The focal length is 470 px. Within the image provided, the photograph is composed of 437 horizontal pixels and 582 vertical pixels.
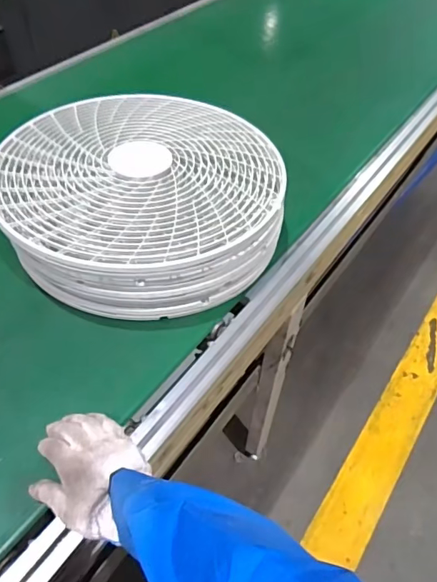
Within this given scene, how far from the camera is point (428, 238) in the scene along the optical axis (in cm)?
202.2

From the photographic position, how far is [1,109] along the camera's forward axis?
118.2cm

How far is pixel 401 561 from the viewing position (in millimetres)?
1211

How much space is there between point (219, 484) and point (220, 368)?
0.77 meters

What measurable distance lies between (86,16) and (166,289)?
1.68m

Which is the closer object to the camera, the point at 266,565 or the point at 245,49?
the point at 266,565

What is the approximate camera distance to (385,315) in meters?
1.79

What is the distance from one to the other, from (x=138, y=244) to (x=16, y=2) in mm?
1467

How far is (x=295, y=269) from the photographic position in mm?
804

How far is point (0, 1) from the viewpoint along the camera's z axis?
1605 millimetres

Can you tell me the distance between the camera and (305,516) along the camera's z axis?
1307mm

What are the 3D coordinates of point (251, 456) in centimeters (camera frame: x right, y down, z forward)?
(10.1, 50.3, 141.3)

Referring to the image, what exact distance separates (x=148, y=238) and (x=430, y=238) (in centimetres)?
171.6

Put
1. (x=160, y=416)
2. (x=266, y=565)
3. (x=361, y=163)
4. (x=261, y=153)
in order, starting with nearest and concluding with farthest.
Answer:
(x=266, y=565)
(x=160, y=416)
(x=261, y=153)
(x=361, y=163)

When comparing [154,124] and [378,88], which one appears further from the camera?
[378,88]

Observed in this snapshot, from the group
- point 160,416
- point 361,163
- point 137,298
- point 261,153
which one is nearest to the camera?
point 160,416

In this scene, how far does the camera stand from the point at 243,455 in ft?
4.65

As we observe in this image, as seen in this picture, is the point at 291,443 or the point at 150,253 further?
the point at 291,443

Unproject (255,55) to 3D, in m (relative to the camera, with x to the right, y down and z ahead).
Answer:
(0.175, -1.095, 2.256)

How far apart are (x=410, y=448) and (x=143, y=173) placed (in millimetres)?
1205

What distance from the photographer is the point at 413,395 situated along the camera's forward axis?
5.073 feet

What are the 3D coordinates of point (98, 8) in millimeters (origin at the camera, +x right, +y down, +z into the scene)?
(-470, -1102, 1915)

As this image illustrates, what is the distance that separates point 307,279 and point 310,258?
0.124 feet
